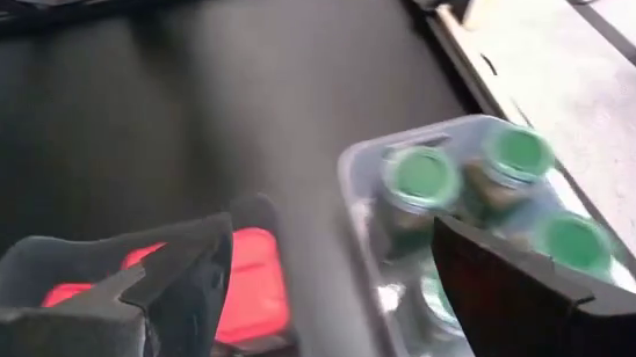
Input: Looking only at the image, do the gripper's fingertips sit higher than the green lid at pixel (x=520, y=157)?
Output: No.
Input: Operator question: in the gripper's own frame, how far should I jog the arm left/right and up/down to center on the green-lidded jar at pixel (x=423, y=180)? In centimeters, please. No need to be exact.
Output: You'd move 7 cm right and 4 cm down.
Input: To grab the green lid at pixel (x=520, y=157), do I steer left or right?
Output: Right, no doubt.
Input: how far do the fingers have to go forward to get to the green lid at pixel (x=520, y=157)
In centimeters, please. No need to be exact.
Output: Approximately 13 cm.
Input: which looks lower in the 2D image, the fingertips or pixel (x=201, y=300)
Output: In the 2D image, pixel (x=201, y=300) appears lower than the fingertips.
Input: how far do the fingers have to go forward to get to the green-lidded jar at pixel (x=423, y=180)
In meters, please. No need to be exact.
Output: The green-lidded jar at pixel (x=423, y=180): 0.12 m.
